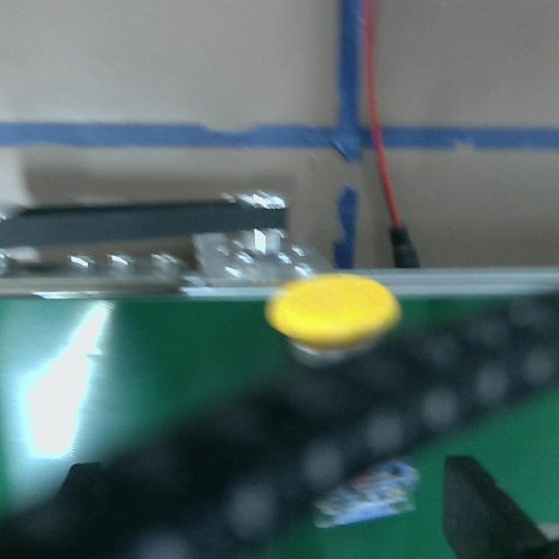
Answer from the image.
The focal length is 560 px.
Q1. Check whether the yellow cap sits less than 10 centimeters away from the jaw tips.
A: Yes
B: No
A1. A

